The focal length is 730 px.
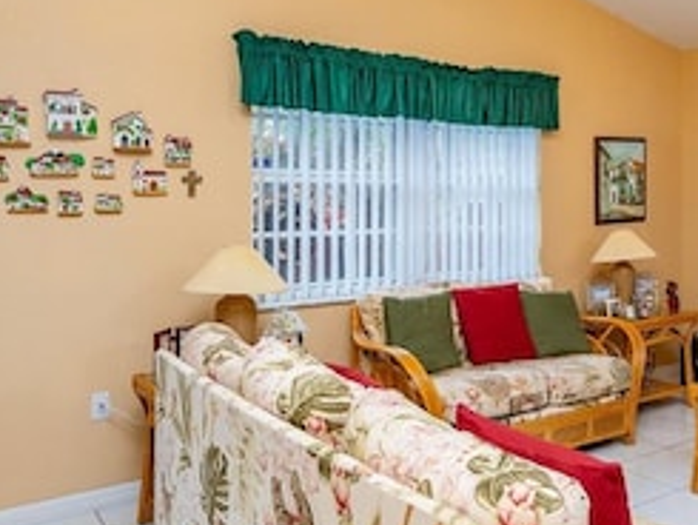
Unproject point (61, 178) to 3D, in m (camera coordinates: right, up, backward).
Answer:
(-1.17, 0.38, -3.49)

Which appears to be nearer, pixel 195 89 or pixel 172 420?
pixel 172 420

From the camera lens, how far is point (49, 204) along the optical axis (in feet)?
11.4

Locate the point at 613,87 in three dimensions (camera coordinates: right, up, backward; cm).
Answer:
(190, 126, -485)

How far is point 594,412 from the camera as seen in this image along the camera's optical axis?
12.5ft

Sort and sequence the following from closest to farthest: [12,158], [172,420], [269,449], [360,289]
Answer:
[269,449] < [172,420] < [12,158] < [360,289]

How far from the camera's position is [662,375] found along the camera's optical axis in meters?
4.93

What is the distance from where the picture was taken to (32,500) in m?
3.55

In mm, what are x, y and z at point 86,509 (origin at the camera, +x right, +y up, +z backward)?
(-1069, -1058, -3628)

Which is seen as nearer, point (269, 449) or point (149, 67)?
point (269, 449)

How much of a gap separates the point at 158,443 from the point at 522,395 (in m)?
1.74

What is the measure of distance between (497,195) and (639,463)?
1837 mm

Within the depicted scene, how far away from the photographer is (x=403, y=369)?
3.67 m

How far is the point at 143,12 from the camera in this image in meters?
3.58

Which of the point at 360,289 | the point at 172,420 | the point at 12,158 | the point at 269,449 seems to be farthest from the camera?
the point at 360,289

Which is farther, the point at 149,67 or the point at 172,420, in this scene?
the point at 149,67

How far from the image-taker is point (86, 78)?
3495 mm

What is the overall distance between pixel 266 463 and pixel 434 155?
9.56 ft

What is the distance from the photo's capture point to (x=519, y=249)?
4609 millimetres

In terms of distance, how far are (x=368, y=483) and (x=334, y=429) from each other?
1.00 ft

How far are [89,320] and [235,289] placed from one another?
0.69m

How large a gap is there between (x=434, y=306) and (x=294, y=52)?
1.50 meters

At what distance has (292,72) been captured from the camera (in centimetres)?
378
